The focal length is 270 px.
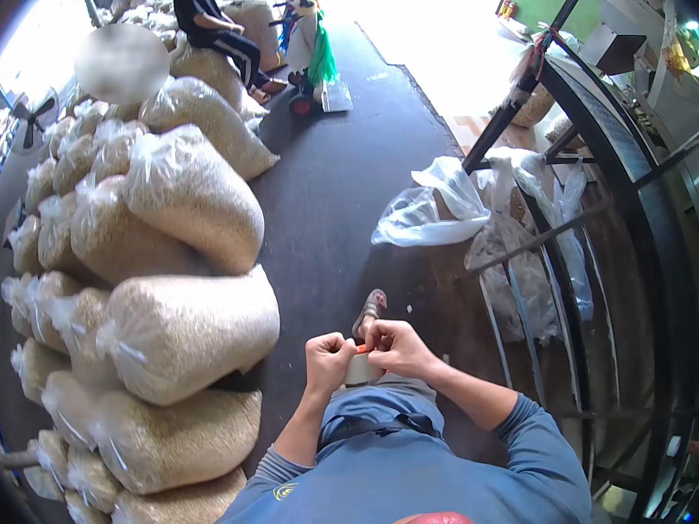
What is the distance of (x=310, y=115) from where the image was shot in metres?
1.930

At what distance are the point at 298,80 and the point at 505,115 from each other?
179.2cm

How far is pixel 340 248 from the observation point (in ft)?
5.359

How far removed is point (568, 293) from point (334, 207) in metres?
1.739

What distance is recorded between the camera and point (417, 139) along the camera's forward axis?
6.255 ft

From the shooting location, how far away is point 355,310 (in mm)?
1555

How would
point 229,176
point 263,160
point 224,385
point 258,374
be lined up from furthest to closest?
point 263,160
point 258,374
point 224,385
point 229,176

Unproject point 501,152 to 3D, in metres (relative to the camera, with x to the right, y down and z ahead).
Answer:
(1.057, -0.771, 1.559)

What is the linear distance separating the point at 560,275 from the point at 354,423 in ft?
5.708

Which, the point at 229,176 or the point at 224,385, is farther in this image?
the point at 224,385

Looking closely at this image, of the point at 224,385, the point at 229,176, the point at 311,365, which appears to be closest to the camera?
the point at 311,365

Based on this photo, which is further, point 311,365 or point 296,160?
point 296,160

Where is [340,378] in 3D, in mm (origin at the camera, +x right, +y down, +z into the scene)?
(-15, 186, 403)

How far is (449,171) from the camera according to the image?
1.737 meters

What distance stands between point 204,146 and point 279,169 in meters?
0.892

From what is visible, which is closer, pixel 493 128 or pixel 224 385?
pixel 493 128

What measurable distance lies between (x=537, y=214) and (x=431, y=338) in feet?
3.684

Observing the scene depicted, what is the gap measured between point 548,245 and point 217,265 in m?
2.076

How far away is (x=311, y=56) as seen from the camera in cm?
144.4

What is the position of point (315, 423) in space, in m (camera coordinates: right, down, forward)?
(-0.061, 0.273, 0.394)

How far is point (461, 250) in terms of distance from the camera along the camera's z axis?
168.4 cm

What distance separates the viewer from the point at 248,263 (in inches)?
58.17

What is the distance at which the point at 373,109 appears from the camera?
6.589 feet
